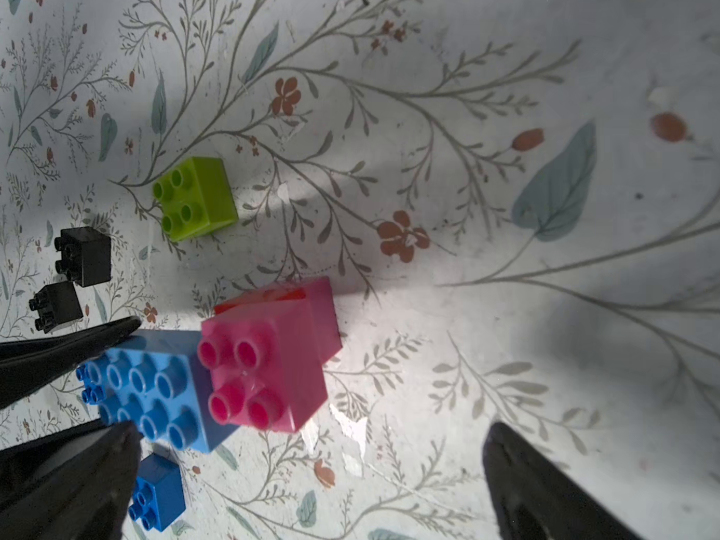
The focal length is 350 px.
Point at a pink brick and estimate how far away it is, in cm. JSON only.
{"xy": [259, 348], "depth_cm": 9.6}
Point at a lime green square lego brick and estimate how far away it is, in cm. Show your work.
Location: (193, 194)
Edge pixels: (160, 206), (229, 187)
Size in pixels = sqrt((229 - 160)^2 + (206 - 187)^2) = 72 px
True size ≈ 3.7 cm
Distance = focal length * true size / size in pixels = 350 * 3.7 / 72 = 18.0 cm
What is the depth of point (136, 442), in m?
0.096
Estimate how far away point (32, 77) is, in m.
0.282
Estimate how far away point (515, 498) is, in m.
0.082
